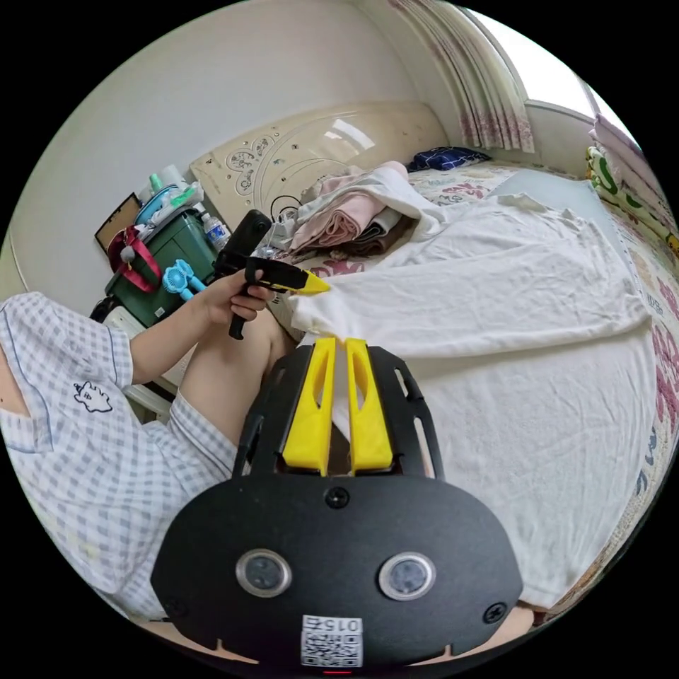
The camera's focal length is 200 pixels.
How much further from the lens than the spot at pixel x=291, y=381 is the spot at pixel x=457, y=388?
12.1 cm
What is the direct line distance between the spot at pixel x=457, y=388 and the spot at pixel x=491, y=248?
32.1 cm
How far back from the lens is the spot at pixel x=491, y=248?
31.3 cm
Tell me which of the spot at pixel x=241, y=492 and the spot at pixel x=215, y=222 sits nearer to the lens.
the spot at pixel x=241, y=492
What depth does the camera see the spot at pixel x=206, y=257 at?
75.3 cm
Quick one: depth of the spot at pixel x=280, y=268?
23.5 cm
